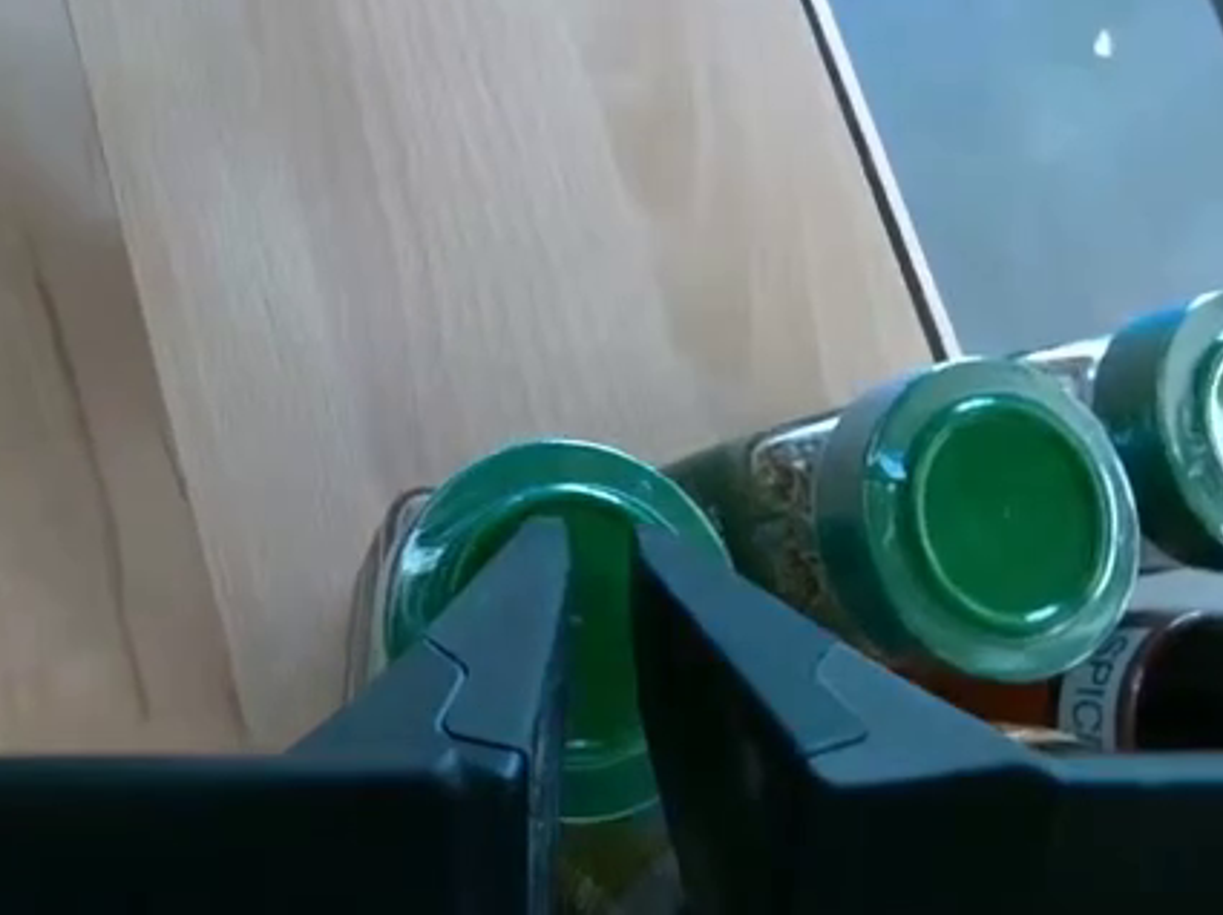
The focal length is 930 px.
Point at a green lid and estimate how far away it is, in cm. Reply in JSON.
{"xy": [574, 481], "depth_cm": 11.1}
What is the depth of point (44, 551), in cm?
23.6
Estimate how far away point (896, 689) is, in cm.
6.6
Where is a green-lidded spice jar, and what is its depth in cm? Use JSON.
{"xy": [928, 510], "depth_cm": 12.3}
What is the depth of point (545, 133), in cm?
24.2
